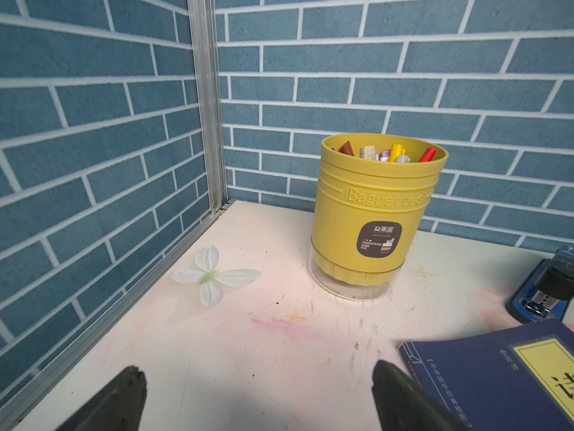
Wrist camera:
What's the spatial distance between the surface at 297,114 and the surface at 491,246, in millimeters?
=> Best guess: 370 millimeters.
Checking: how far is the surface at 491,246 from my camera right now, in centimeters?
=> 41.1 centimeters, roughly.
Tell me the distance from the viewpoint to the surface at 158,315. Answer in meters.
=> It's about 0.252 meters away.
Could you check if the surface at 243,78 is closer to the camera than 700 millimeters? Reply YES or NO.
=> YES
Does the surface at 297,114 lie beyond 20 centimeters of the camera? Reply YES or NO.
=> YES
